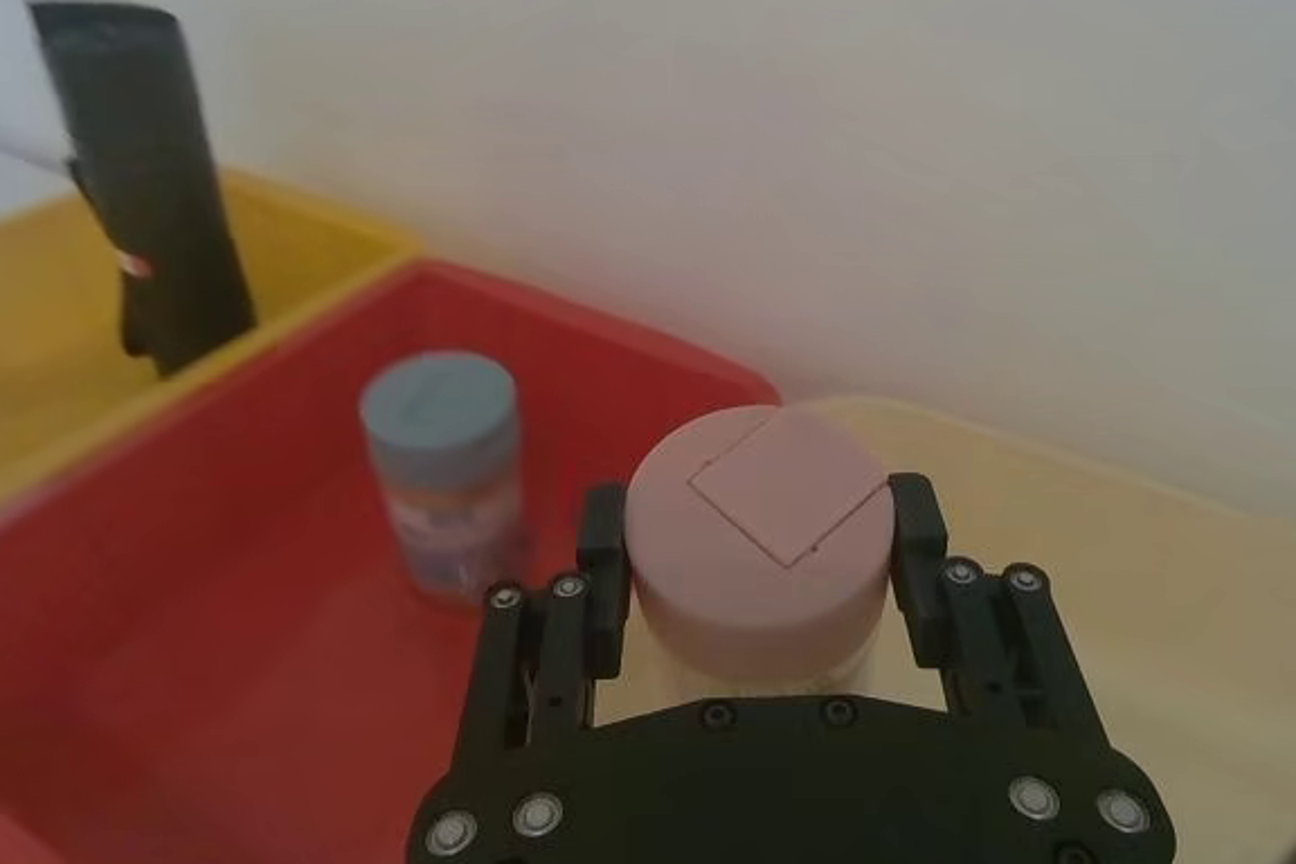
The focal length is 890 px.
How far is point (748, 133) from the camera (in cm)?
32.7
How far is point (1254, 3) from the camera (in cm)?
22.2
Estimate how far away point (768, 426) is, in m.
0.17
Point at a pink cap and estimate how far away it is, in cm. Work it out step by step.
Location: (757, 509)
Endpoints: (628, 545), (889, 545)
Size in the image = 889 − 628 = 261 px
Physical size ≈ 4.6 cm
Distance from the camera = focal length × physical size ÷ size in the image = 890 × 4.6 ÷ 261 = 15.7 cm
